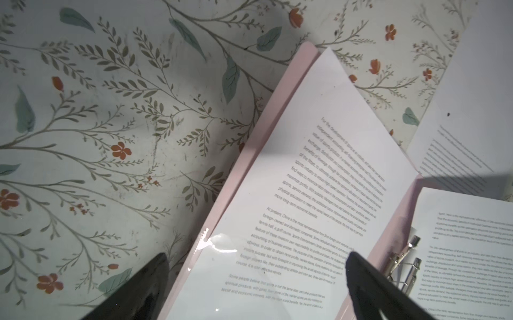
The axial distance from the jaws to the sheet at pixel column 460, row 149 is 17.0 centimeters.
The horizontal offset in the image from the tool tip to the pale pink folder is 17.9 centimeters right.
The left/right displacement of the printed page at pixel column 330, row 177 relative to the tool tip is 8.0 centimeters right.
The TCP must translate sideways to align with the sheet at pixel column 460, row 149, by 29.3 centimeters right.
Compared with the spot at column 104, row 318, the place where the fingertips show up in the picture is higher.
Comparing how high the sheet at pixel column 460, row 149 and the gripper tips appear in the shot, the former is higher.
